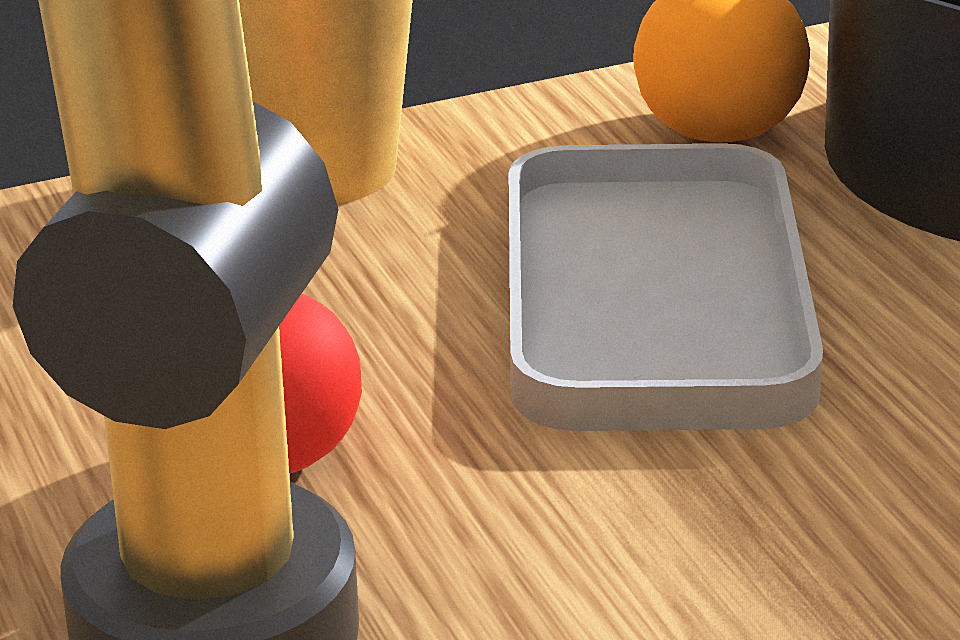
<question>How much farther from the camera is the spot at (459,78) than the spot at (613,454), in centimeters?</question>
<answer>230 centimeters.</answer>
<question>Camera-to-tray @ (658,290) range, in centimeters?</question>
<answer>90 centimeters.</answer>
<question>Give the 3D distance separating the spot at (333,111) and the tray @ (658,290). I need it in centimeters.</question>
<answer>14 centimeters.</answer>
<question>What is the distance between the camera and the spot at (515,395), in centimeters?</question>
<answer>84 centimeters.</answer>
